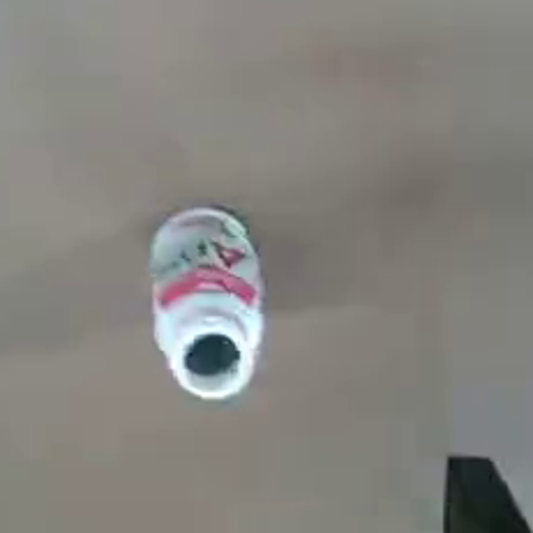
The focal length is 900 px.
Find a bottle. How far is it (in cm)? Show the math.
Position in the image: (206, 308)
Opposite edges: (154, 308), (264, 300)
Span in the image = √((264 - 154)² + (308 - 300)²) = 110 px
Real span ≈ 5.8 cm
Depth = focal length × real span / span in the image = 900 × 5.8 / 110 = 47.5 cm
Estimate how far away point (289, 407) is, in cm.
63.5
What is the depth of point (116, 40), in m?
0.581
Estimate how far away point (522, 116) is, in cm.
60.6
